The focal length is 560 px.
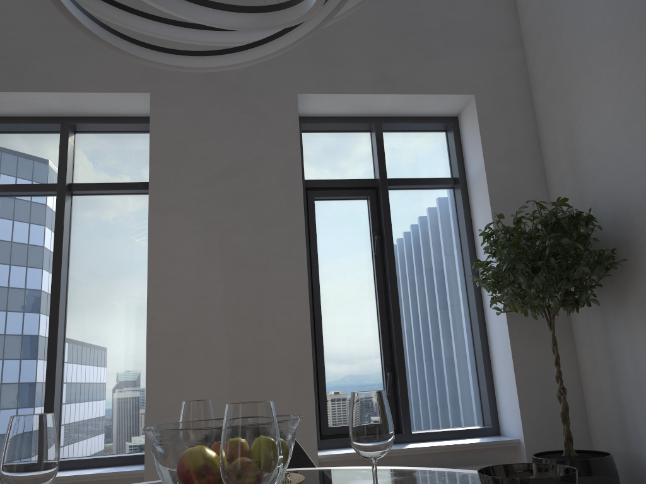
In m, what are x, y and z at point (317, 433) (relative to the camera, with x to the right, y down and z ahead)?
(-0.04, 1.27, 3.68)

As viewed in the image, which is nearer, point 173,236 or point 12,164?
point 173,236

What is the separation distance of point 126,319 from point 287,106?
1.84m

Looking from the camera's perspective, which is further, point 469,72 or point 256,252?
point 469,72

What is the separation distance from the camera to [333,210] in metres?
4.23

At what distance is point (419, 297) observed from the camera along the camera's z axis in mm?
4137

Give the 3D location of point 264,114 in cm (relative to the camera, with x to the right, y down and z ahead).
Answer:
(-40, -88, 385)

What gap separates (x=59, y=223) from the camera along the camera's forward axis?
12.6ft

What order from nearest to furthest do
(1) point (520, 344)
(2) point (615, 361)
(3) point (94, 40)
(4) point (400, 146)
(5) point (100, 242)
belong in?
1. (3) point (94, 40)
2. (2) point (615, 361)
3. (1) point (520, 344)
4. (5) point (100, 242)
5. (4) point (400, 146)

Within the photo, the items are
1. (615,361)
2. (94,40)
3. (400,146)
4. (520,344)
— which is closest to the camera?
(94,40)

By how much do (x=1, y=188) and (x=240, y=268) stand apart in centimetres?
184

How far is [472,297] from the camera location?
4.09 meters

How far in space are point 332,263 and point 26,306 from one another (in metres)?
2.12

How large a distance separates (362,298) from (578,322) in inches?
57.2

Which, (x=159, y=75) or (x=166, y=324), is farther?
(x=159, y=75)

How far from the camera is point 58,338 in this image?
367 cm

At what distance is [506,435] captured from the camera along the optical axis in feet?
12.3

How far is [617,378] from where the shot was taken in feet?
10.8

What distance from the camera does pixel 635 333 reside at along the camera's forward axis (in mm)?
3117

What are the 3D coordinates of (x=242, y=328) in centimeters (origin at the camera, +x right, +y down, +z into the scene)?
(-50, 54, 346)

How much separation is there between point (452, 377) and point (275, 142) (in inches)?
82.1

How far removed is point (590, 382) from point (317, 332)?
180cm

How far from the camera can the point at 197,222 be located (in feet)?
11.8
